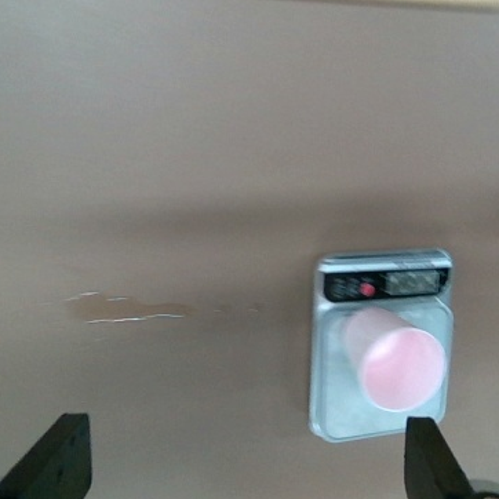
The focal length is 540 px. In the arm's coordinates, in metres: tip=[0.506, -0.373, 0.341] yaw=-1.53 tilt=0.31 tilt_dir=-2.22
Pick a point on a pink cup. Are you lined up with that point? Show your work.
Pink cup: at (397, 359)
Where the gripper would land: (181, 193)
Offset right in the picture ≈ 0.164 m
Offset up in the picture ≈ -0.129 m
Picture right, in the arm's axes = (cos(yaw), sin(yaw)) = (cos(-1.53), sin(-1.53)) = (0.041, -0.999)
Picture up, in the arm's axes = (-sin(yaw), cos(yaw)) = (0.999, 0.041)
Move = offset right * picture right + offset up * picture up = 0.164 * (0.041, -0.999) + (-0.129) * (0.999, 0.041) = (-0.122, -0.169) m
Target = tip + move = (0.506, -0.373) + (-0.122, -0.169) = (0.384, -0.542) m
Length of the move = sqrt((-0.122)^2 + (-0.169)^2) = 0.208 m
Lined up (within 0.02 m)? 0.208 >= 0.02, so no
